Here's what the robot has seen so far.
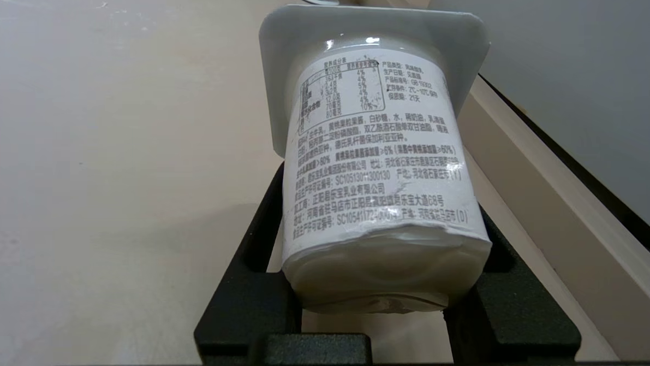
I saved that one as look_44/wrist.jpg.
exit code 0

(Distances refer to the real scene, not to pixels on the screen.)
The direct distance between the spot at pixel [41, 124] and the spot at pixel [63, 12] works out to 9.7 cm.
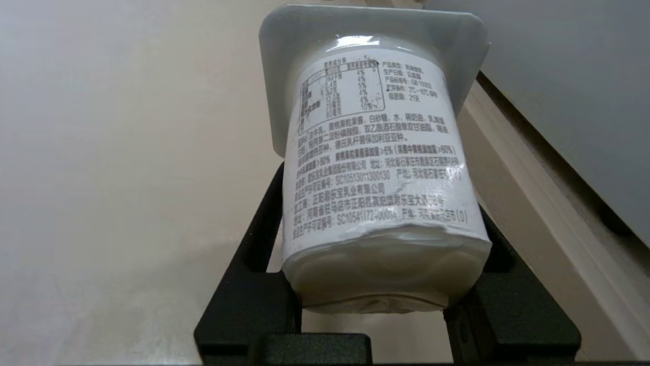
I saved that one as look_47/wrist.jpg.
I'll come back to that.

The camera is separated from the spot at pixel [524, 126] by 29.8 cm.
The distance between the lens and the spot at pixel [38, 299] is 12.6 cm.
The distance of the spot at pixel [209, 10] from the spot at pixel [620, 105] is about 30.8 cm.
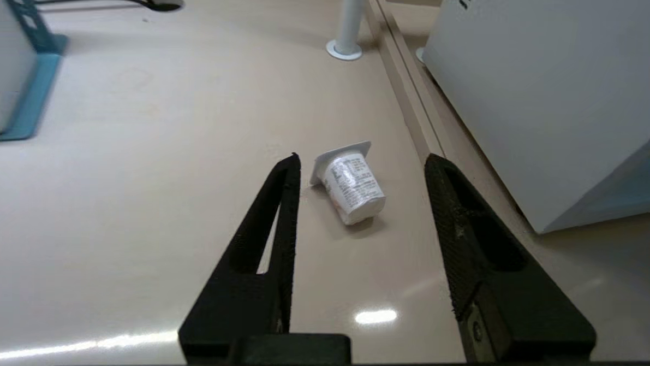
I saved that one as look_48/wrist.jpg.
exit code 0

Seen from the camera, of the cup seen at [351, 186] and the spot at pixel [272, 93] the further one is the spot at pixel [272, 93].
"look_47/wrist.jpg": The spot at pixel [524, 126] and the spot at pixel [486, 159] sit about 9.7 cm from each other.
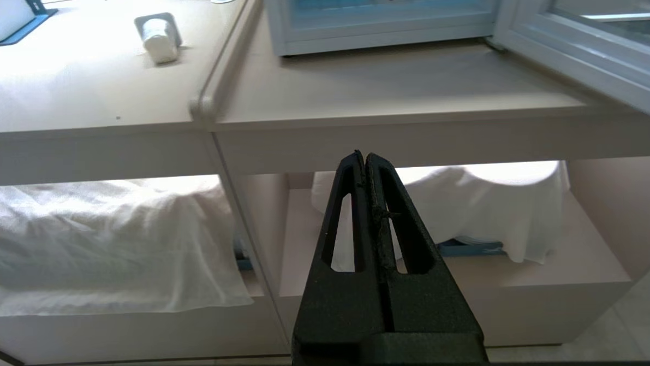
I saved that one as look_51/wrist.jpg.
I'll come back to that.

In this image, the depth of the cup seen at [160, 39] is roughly 56.9 cm.
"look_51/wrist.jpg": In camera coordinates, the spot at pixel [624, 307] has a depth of 112.5 cm.
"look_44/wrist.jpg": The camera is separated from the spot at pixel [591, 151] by 23.6 cm.
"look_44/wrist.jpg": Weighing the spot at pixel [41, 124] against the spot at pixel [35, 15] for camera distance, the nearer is the spot at pixel [41, 124].
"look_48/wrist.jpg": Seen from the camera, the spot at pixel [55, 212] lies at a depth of 33.3 cm.
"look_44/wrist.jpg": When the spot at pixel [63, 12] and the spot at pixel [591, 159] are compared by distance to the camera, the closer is the spot at pixel [63, 12].
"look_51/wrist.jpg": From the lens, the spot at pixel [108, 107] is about 50.4 cm away.
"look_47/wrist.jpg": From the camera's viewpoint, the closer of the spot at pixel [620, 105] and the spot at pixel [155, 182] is the spot at pixel [155, 182].
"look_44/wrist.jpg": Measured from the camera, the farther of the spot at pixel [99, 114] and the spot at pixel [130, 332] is the spot at pixel [99, 114].
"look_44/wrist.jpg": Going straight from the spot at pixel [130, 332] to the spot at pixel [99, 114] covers 9.6 cm.
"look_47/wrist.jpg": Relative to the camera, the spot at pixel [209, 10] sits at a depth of 29.8 cm.
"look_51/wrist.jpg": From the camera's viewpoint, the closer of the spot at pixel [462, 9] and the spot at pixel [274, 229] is the spot at pixel [462, 9].
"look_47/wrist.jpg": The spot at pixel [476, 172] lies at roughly 23.2 cm from the camera.
